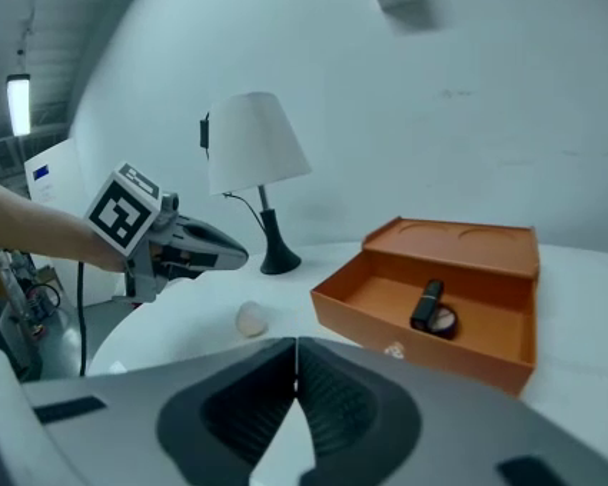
[request] need distance pixel [235, 379] to the small round compact located at [447, 319]
Use m. Answer in a sentence.
[reply] My estimate is 0.241m.
[request] From the camera's point of view, which is nearer: the small round compact located at [447, 319] or pixel [283, 152]? Tell me briefly.
[reply] Closer: the small round compact located at [447, 319]
[request] Please determine how far apart pixel [394, 278] and the open orange box located at [455, 353] are. Use m. Tell me briefly.
[reply] Roughly 0.184m in a straight line.
[request] How far off is the open orange box located at [455, 353] from whoever took this picture? Use m. Answer in a sentence.
[reply] I'd say 0.150m.
[request] Does pixel [235, 379] appear deeper in the image than pixel [103, 199]? Reply YES or NO.
[reply] NO.
[request] What distance separates pixel [349, 280] from the camera? Use m. Tell me briefly.
[reply] Close to 0.328m.
[request] i need the depth for pixel [349, 363]
Use m. Tell me briefly.
[reply] 0.080m or so.
